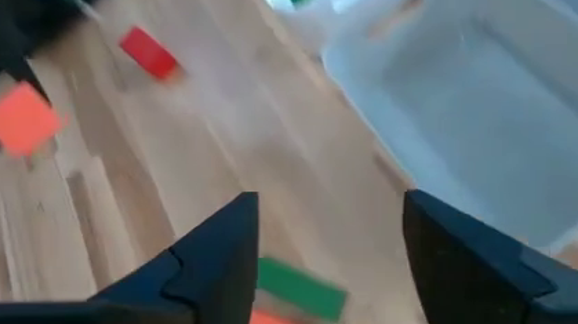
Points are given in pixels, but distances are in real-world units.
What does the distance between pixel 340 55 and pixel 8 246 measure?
394 mm

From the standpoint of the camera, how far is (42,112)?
0.764ft

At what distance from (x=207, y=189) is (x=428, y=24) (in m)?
0.24

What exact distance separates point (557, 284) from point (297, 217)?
12.27 inches

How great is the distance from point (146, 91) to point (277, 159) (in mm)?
184

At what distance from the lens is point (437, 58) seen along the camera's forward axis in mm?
376

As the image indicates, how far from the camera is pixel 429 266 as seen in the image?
3.56 inches

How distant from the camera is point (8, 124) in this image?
227 millimetres

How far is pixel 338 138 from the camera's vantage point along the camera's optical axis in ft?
1.26

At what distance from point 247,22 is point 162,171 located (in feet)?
0.59

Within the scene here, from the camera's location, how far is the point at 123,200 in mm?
439

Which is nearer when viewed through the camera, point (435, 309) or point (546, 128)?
point (435, 309)

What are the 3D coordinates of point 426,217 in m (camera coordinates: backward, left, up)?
(-0.090, -0.028, -0.011)

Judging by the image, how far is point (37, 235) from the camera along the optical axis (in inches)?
18.10

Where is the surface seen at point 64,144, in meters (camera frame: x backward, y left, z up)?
(-0.497, 0.251, 0.020)

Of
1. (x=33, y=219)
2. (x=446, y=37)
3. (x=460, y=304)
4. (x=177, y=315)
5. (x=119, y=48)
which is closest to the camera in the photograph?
(x=177, y=315)

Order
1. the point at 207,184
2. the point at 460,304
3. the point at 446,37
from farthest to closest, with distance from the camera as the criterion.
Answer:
the point at 207,184, the point at 446,37, the point at 460,304

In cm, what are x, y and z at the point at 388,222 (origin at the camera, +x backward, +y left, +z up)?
(-34.4, -7.6, -4.6)

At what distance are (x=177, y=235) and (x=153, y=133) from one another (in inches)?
4.55

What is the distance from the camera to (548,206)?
307 mm

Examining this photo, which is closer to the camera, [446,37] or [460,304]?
[460,304]

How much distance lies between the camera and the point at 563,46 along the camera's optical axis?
286mm

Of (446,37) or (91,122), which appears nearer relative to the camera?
(446,37)
